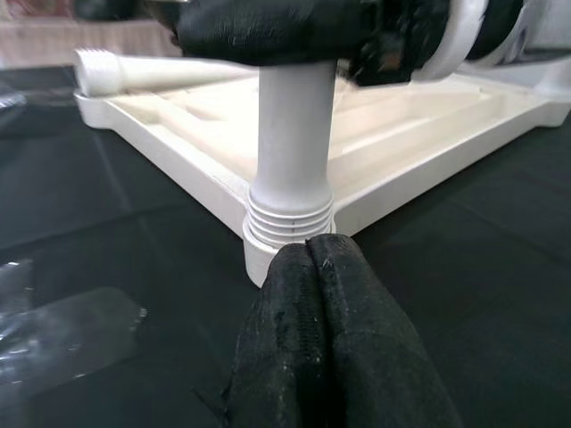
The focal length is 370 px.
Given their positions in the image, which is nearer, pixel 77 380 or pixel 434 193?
pixel 77 380

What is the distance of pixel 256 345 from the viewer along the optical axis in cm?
6.2

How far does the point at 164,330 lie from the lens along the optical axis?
0.565ft

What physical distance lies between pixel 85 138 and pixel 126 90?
0.066 meters

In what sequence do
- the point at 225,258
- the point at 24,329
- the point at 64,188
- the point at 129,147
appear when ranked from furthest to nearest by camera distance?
the point at 129,147, the point at 64,188, the point at 225,258, the point at 24,329

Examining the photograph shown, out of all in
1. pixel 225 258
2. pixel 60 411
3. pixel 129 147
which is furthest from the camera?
pixel 129 147

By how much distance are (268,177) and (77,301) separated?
11.8cm

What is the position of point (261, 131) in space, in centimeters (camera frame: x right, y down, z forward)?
(-1.1, -3.5, 15.3)

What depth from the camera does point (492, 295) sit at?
0.653 ft

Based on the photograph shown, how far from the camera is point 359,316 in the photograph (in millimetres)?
62

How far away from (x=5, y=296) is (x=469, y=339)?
23.2 cm

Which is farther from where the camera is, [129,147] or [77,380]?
[129,147]

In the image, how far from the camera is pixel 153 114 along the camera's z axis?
0.343 meters

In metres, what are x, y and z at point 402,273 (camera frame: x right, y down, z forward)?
(0.067, 0.034, 0.209)

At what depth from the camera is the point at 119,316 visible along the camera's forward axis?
0.177 m

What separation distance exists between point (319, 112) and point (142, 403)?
13.5 cm

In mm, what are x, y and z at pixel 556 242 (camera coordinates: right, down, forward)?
(183, 19, 243)

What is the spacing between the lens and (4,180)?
281 millimetres

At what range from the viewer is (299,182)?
0.160 metres

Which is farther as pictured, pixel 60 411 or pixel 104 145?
pixel 104 145

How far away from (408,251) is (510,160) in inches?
7.91

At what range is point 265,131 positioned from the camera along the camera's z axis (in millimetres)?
151

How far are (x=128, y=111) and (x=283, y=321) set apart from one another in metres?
0.344
